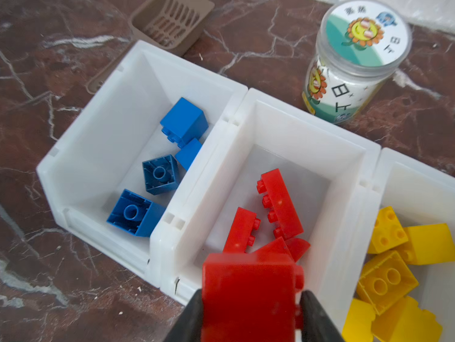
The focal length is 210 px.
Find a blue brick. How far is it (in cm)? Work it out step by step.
Pixel: (184, 122)
Edges: (170, 141), (198, 108)
Apparent size = √((198 − 170)² + (141 − 108)²) = 43 px
True size ≈ 4.6 cm
Depth = focal length × true size ÷ apparent size = 210 × 4.6 ÷ 43 = 22.5 cm
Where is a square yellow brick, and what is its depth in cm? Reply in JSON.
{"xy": [356, 333], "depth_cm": 17.0}
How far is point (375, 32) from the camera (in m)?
0.191
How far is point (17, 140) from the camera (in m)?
0.261
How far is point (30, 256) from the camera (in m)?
0.222
